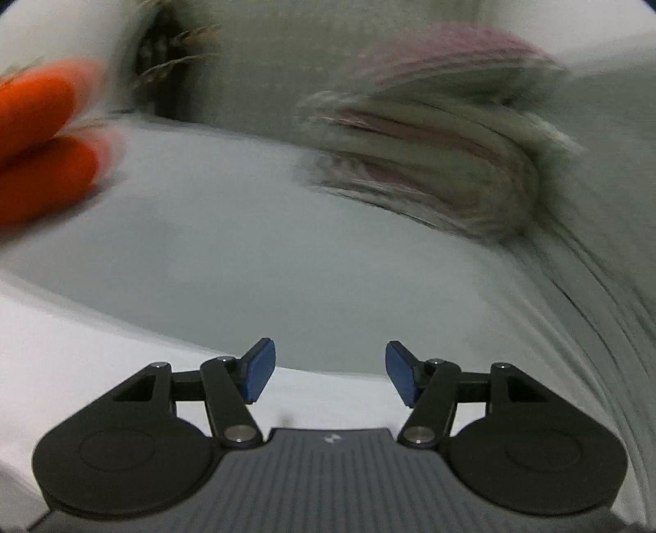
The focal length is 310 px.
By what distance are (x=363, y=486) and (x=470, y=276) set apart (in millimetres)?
403

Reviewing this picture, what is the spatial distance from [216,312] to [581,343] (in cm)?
40.9

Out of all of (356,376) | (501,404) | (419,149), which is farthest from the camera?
(419,149)

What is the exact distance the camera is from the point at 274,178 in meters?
0.631

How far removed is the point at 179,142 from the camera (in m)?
0.832

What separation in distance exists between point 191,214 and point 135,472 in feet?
1.345

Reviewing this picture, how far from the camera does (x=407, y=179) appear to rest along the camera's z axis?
23.62 inches

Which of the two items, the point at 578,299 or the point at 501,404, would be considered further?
the point at 578,299

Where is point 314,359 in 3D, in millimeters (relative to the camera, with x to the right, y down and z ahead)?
(-12, 64, 217)

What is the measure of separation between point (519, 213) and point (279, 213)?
0.491m

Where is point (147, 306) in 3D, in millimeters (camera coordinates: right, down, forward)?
(-156, 29, 225)

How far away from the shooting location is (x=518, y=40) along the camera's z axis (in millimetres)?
320

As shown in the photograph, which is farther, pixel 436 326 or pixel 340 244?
pixel 340 244

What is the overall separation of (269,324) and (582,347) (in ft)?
1.180

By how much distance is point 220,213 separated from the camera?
1.377 feet

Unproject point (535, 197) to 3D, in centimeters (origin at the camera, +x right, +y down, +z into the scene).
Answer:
(46.1, -16.8, 56.5)

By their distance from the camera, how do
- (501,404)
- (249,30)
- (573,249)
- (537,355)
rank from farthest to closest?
(249,30), (573,249), (537,355), (501,404)

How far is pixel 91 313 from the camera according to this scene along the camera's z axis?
0.195 meters

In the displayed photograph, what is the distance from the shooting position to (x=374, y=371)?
0.706 feet

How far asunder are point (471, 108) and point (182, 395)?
643 millimetres

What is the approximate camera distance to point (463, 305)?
326mm

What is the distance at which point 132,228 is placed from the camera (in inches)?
12.93

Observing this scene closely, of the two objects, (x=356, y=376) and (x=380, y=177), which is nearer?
(x=356, y=376)
